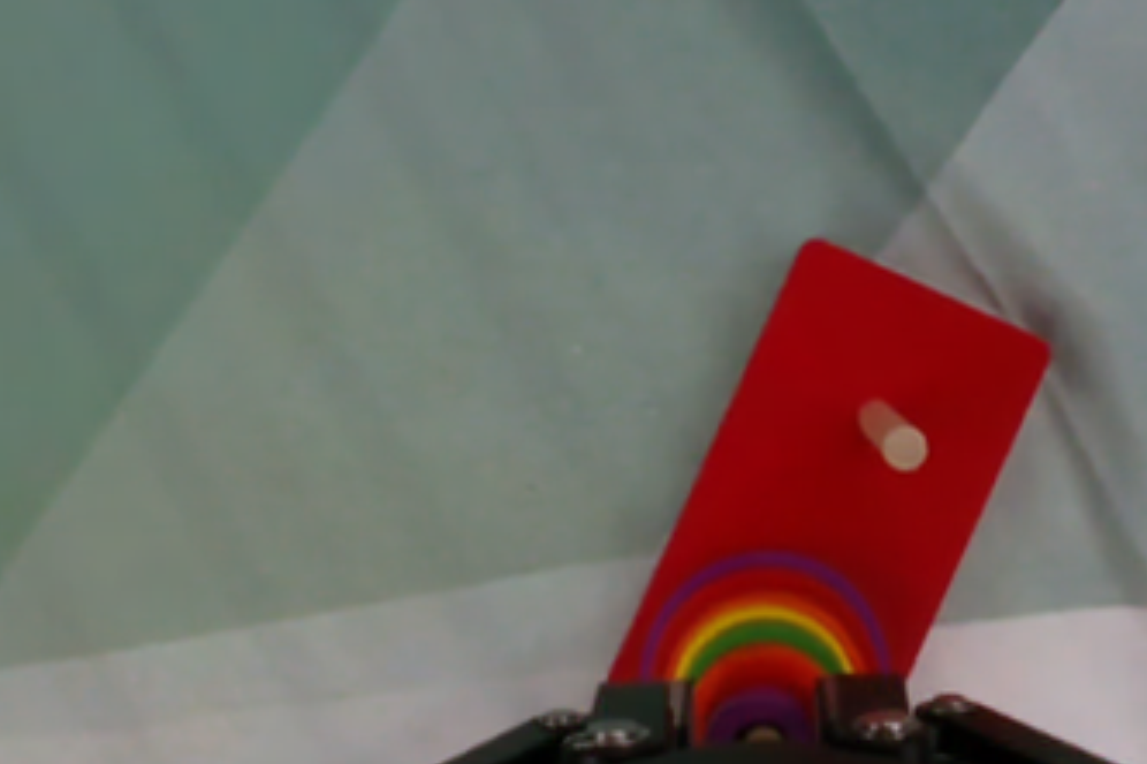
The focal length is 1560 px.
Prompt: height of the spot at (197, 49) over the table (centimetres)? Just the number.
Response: 0.0

